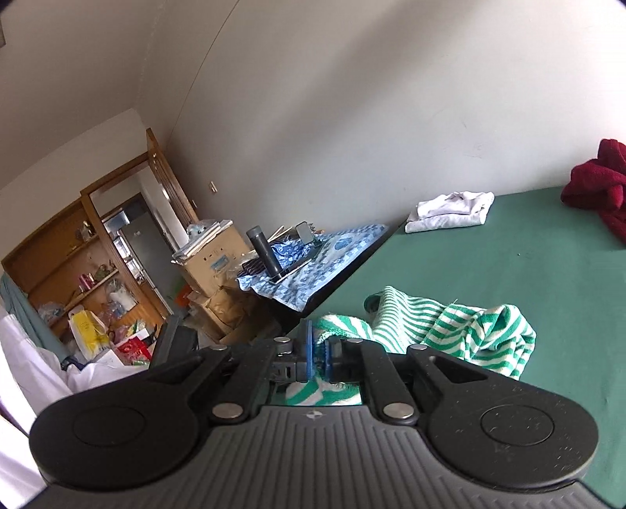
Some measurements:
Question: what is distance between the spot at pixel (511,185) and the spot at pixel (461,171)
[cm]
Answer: Between the spot at pixel (511,185) and the spot at pixel (461,171), the distance is 14.2 cm.

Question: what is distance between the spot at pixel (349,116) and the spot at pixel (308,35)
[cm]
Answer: Between the spot at pixel (349,116) and the spot at pixel (308,35), the distance is 31.0 cm.

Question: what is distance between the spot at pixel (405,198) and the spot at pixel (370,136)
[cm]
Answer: Between the spot at pixel (405,198) and the spot at pixel (370,136), the distance is 21.8 cm.

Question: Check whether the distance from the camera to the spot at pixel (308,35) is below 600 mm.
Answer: no

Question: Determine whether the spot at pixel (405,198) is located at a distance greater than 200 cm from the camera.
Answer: no

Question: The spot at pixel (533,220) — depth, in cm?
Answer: The depth of the spot at pixel (533,220) is 54.7 cm.

